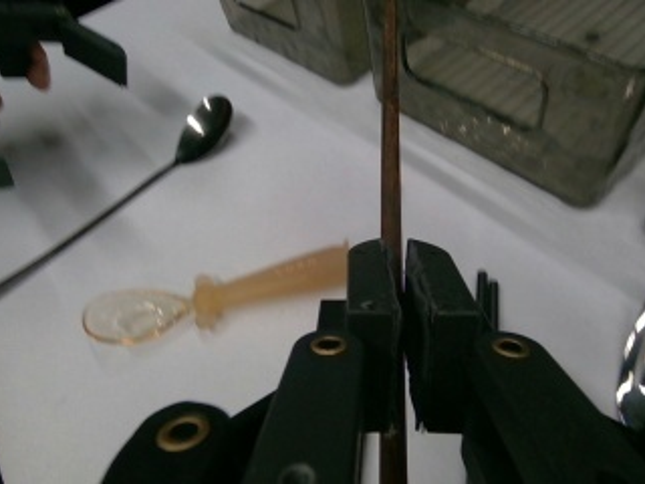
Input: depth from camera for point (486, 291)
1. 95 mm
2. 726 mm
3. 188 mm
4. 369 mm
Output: 3.
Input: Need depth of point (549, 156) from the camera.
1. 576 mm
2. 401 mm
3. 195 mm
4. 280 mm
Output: 3.
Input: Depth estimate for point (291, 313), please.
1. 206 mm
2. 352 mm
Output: 1.
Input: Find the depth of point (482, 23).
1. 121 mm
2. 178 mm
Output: 2.
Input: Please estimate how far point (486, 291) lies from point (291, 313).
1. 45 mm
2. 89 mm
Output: 2.
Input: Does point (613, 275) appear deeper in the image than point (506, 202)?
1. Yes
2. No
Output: 2.
